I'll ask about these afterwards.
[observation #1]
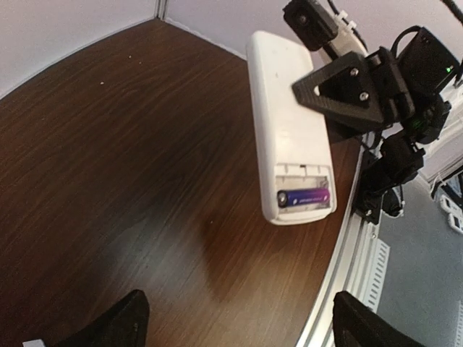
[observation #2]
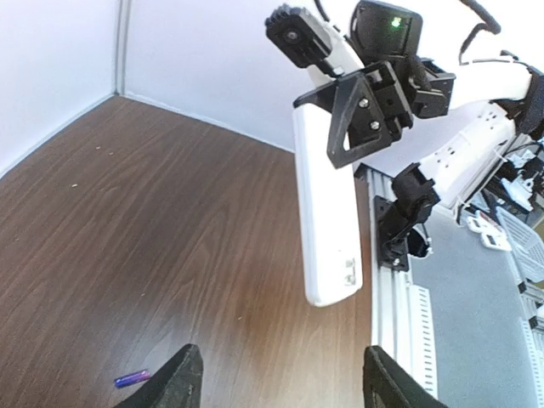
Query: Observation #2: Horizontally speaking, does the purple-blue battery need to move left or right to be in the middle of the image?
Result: right
